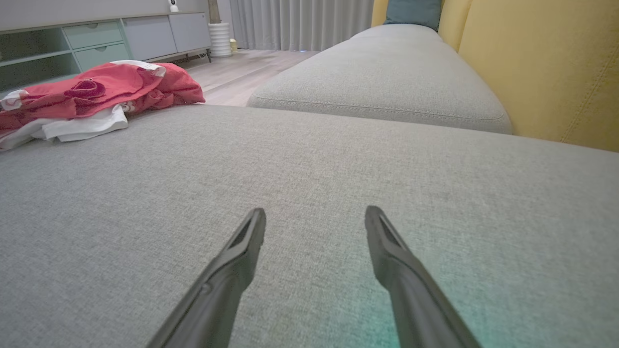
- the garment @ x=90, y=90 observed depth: 28.5 cm.
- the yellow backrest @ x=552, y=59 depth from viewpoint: 39.8 cm.
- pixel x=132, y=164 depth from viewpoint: 21.1 cm.
